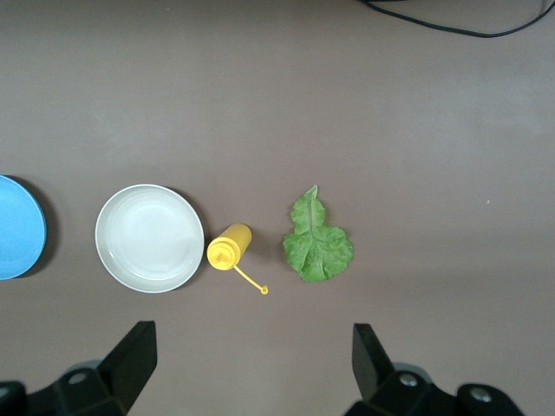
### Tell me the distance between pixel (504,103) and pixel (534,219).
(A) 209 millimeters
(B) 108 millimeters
(A) 209 millimeters

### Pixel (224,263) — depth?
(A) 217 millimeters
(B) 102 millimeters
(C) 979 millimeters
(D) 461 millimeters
(D) 461 millimeters

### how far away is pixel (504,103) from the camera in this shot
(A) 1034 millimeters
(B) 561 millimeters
(B) 561 millimeters

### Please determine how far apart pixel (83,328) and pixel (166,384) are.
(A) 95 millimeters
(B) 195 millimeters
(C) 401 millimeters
(B) 195 millimeters

